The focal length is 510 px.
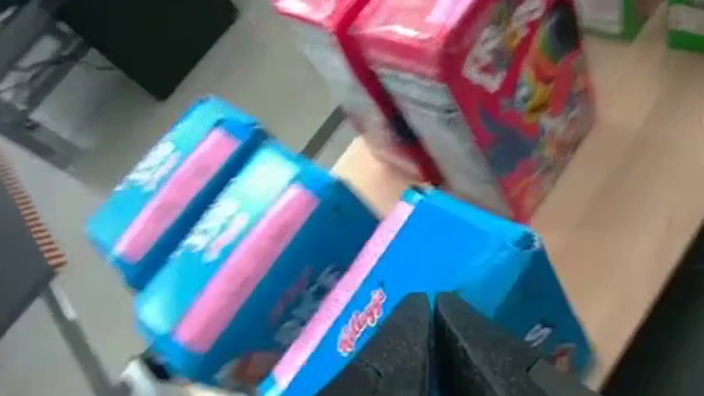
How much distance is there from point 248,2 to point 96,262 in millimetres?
1370

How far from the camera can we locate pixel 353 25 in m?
0.19

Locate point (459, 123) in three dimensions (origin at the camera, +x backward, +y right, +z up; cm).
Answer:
(-18.7, 4.0, 2.7)

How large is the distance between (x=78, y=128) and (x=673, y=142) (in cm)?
292.6

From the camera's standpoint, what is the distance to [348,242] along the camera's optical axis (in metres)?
0.16

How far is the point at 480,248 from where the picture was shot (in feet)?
0.39

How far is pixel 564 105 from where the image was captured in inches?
8.72

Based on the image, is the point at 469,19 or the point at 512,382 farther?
the point at 469,19

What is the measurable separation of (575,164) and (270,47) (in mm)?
2104

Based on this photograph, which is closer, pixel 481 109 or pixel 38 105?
pixel 481 109

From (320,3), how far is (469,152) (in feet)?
0.27

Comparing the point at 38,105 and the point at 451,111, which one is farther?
the point at 38,105

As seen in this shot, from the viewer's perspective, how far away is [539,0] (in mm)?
185

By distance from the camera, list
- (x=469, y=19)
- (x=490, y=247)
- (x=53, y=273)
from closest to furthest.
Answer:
(x=490, y=247) → (x=469, y=19) → (x=53, y=273)

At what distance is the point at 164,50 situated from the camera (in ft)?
7.57

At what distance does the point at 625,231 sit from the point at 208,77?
7.563 ft

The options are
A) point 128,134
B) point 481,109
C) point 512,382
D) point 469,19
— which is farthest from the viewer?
point 128,134

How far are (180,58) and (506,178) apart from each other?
238.8 cm

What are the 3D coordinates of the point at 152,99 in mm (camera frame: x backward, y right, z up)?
(-2474, -937, 464)

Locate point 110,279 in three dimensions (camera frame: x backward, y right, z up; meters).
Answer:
(-1.954, -0.912, -0.313)

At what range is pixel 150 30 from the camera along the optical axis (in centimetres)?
223.7

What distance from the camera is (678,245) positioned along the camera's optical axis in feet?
0.68

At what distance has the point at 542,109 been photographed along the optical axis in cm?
21.2
